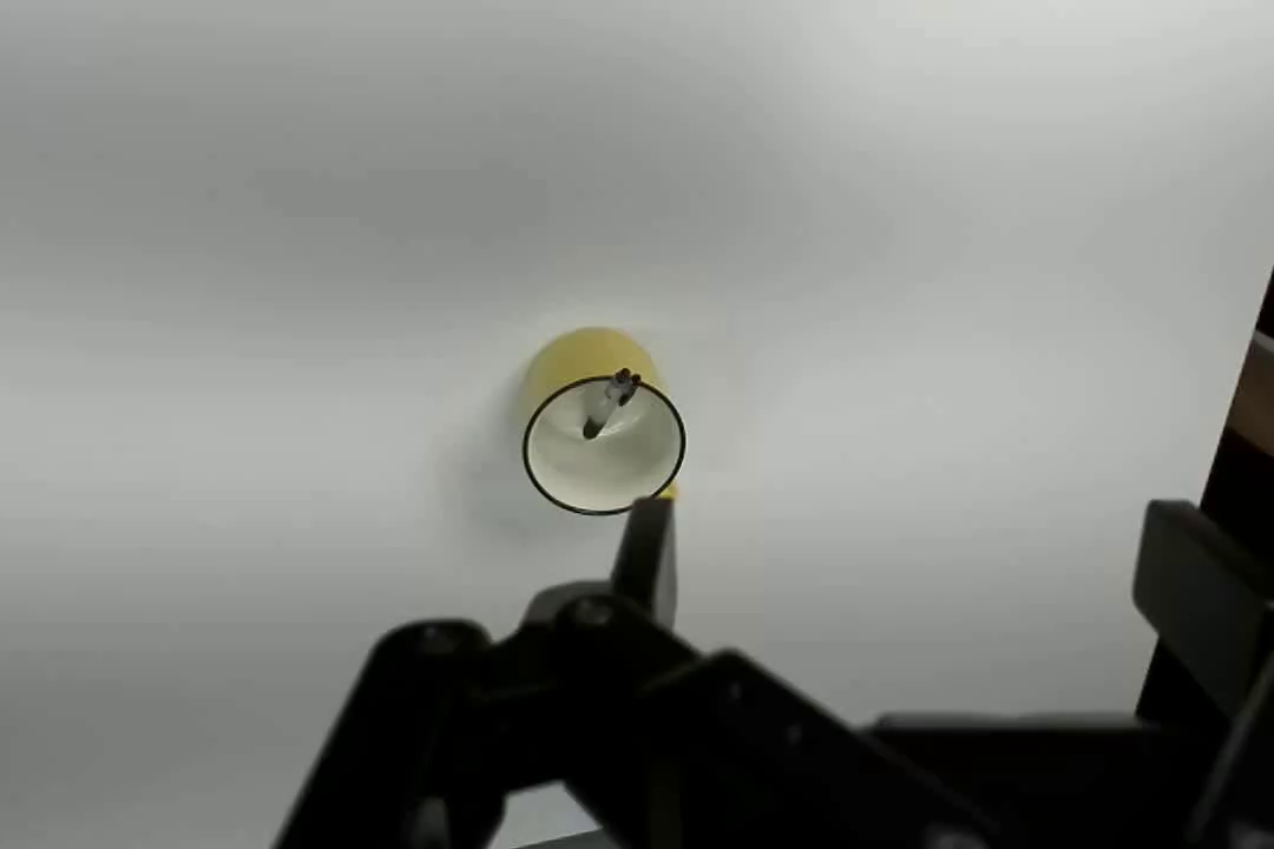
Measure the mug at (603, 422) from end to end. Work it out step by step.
Real span ≈ 11.7 cm
Edge pixels: (601, 328), (605, 514)
Span in the image = sqrt((605 - 601)^2 + (514 - 328)^2) = 186 px
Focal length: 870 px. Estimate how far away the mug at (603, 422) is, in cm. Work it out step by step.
Distance = focal length * real span / span in the image = 870 * 11.7 / 186 = 54.7 cm
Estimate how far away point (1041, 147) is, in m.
0.569
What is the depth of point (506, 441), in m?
0.592
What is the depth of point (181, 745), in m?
0.652
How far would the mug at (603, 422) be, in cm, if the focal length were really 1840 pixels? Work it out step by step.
Distance = focal length * real span / span in the image = 1840 * 11.7 / 186 = 115.7 cm
